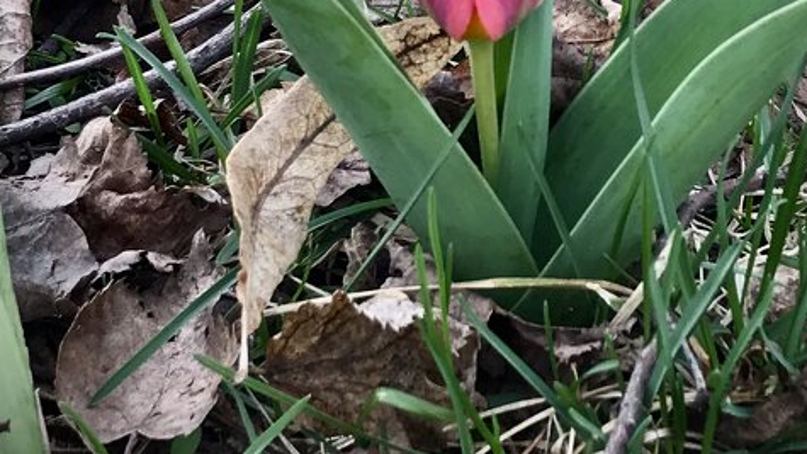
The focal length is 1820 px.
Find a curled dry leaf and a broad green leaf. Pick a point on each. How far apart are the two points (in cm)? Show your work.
Curled dry leaf: pixel (303, 164), depth ≈ 37.7 cm
Broad green leaf: pixel (539, 22), depth ≈ 35.0 cm
Offset in the image plane ≈ 5.7 cm
Depth offset = 37.7 − 35.0 = 2.7 cm
Straight-line distance = √(offset in the image plane² + depth offset²) = √(5.7² + 2.7²) = 6.3 cm
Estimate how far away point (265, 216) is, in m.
0.366
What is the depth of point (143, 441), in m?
0.354
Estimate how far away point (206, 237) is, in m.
0.392
